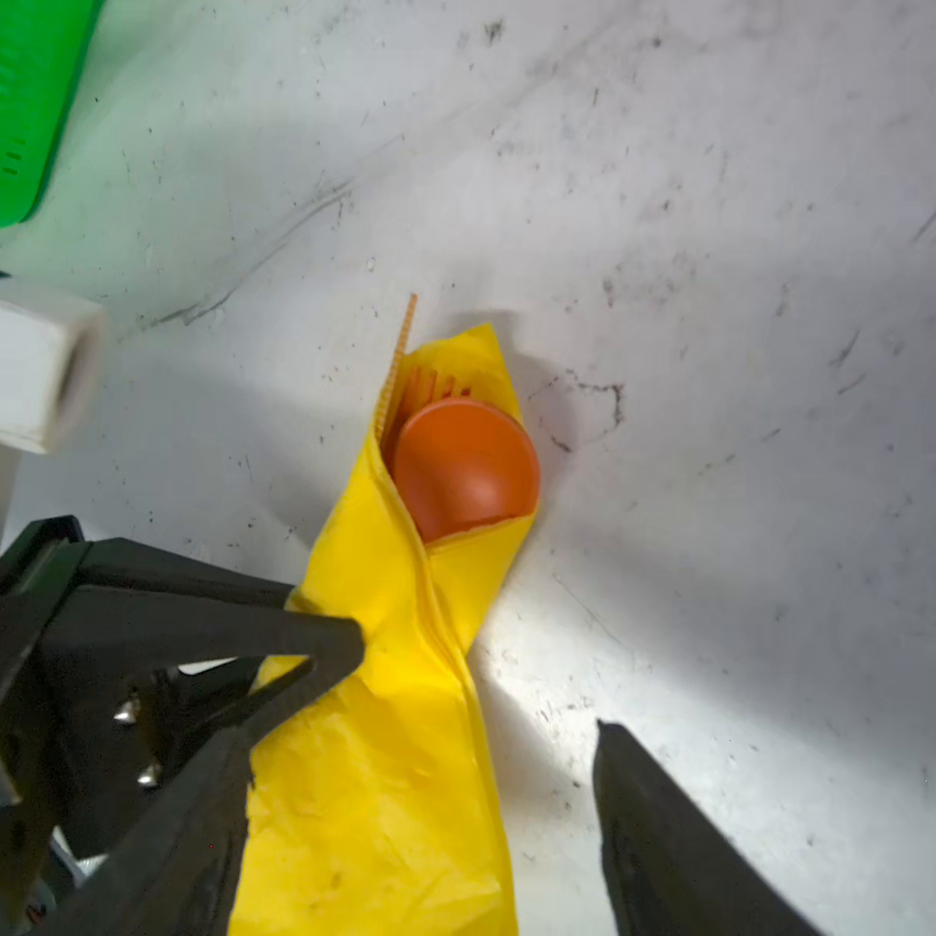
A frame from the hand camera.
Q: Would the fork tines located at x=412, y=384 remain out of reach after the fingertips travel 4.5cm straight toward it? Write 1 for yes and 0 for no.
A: 1
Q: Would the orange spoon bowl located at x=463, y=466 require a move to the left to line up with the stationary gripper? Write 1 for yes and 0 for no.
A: 1
